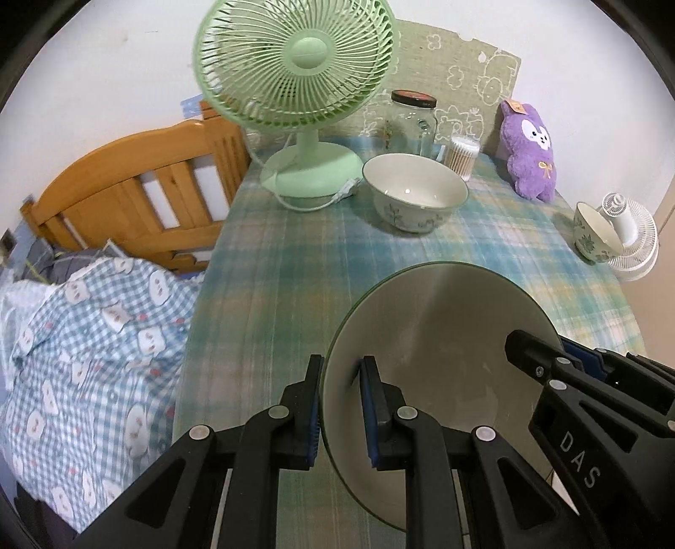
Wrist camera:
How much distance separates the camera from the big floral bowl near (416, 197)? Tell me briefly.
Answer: Looks like 31 centimetres.
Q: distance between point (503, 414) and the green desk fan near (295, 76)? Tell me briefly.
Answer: They're about 31 centimetres apart.
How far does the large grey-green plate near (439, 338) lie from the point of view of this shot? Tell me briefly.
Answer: Looks like 14 centimetres.
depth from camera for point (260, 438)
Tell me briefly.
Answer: The camera is 6 centimetres from point (260, 438).
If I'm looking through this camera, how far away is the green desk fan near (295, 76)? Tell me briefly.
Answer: I'd say 18 centimetres.
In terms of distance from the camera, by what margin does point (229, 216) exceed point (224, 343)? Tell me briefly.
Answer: Point (229, 216) is 10 centimetres farther back.
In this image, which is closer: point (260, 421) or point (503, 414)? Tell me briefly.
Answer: It's point (260, 421).
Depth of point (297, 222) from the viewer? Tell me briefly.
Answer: Close to 32 centimetres.
